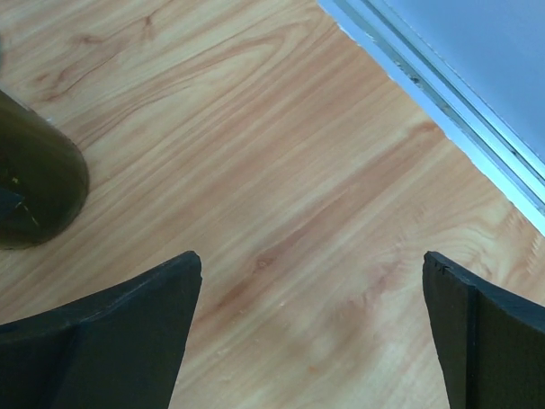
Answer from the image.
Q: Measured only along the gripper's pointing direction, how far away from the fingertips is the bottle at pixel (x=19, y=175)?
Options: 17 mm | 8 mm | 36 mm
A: 36 mm
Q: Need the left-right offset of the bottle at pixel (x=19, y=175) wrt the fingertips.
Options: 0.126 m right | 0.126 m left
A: 0.126 m left
